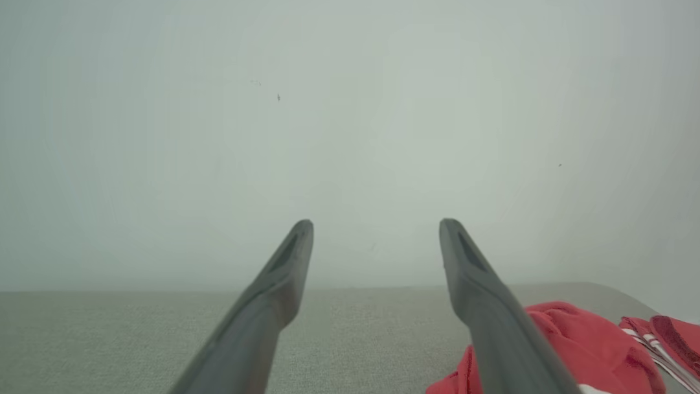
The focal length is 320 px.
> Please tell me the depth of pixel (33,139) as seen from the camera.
That's 45.6 centimeters.
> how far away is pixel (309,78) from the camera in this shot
About 50.6 centimeters.
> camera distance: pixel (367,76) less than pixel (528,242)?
yes
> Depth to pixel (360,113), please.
Maybe 53.4 centimeters.
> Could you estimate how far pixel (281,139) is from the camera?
Maybe 52.0 centimeters.
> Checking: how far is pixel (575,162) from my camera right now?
It's about 63.6 centimeters away.
